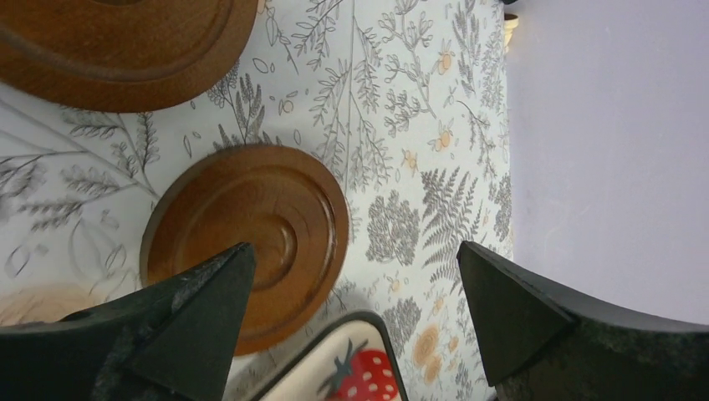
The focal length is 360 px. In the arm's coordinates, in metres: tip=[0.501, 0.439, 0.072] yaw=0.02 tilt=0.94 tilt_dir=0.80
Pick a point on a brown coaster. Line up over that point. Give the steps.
Brown coaster: pixel (259, 196)
Going straight down, the gripper lands at: (283, 220)
Error right in the picture ≈ -0.013 m
Error up in the picture ≈ 0.015 m
Picture right, in the arm's axes = (cos(yaw), sin(yaw)) = (cos(0.02), sin(0.02)) = (1.000, 0.020)
Picture up, in the arm's axes = (-sin(yaw), cos(yaw)) = (-0.020, 1.000)
Move = error right × picture right + error up × picture up = -0.013 × (1.000, 0.020) + 0.015 × (-0.020, 1.000) = (-0.013, 0.015) m
New position = tip + move = (0.501, 0.439) + (-0.013, 0.015) = (0.488, 0.454) m
Distance to move = √((-0.013)² + 0.015²) = 0.01985 m
Lined up before moving (within 0.02 m)? 0.01985 < 0.02, so yes
